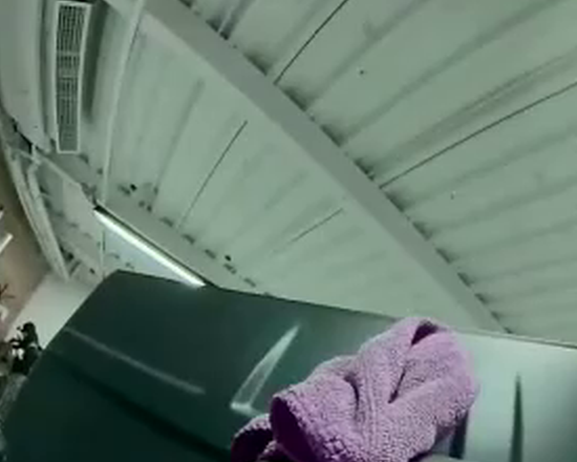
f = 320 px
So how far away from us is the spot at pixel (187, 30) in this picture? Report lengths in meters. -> 1.288 m
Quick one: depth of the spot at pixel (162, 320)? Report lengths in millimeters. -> 286 mm
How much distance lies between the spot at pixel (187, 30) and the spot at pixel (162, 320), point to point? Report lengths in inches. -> 55.1 in
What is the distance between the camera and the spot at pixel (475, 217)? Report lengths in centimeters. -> 143.1 cm
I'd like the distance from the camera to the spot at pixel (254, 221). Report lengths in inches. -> 93.3 in
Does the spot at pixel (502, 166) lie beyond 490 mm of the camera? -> yes
